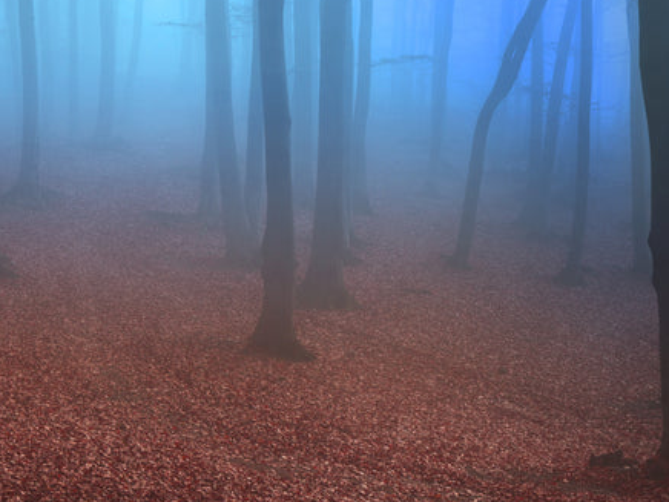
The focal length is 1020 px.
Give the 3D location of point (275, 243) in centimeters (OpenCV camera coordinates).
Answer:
(-75, -10, 1279)

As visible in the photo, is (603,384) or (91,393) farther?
(603,384)

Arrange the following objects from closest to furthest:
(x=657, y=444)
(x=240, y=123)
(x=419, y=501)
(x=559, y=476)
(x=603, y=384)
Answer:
(x=419, y=501), (x=559, y=476), (x=657, y=444), (x=603, y=384), (x=240, y=123)

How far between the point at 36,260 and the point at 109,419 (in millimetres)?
8094

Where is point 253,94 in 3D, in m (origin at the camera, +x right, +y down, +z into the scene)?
(-1.63, -3.16, 20.56)

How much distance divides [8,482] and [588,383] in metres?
9.11

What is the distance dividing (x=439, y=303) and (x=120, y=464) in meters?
10.5

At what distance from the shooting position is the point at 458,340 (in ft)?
51.1

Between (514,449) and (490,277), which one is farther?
(490,277)

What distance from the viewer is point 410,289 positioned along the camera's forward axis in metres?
18.4

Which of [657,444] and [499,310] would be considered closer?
[657,444]

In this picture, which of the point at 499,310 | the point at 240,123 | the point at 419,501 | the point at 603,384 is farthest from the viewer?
the point at 240,123

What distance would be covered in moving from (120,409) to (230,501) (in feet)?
8.49

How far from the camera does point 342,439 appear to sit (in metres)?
10.1

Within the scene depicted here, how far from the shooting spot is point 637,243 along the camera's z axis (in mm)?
21137

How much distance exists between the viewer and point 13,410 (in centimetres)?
894

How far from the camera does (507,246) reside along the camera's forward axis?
23573 mm

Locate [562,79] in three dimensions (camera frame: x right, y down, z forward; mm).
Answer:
(5235, -4027, 24736)

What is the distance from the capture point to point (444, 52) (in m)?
29.4

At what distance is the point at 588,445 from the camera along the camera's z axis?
11.1 m

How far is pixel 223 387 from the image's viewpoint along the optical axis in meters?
11.3

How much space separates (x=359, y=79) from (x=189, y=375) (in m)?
13.8

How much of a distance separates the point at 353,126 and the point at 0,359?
47.6ft
